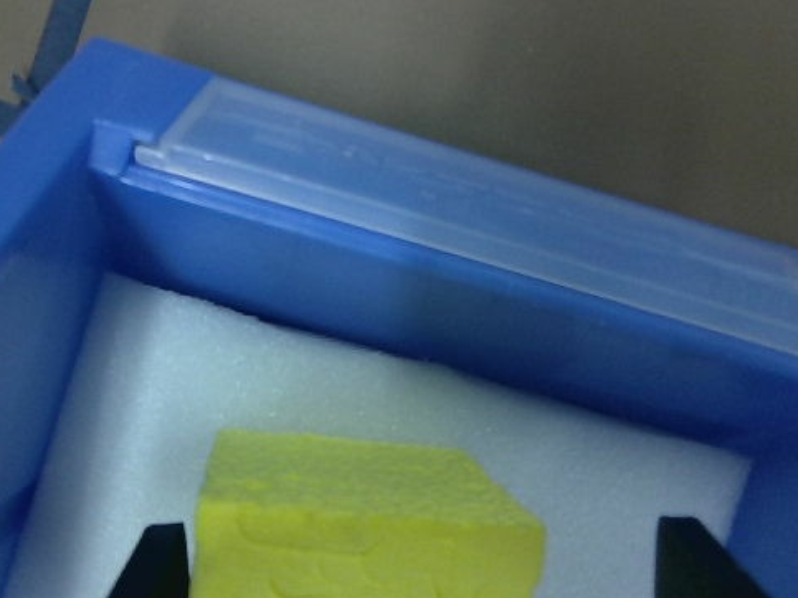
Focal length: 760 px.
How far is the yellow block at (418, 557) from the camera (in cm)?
12.4
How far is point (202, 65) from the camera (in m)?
0.220
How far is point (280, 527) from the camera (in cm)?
12.3
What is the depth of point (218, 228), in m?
0.156
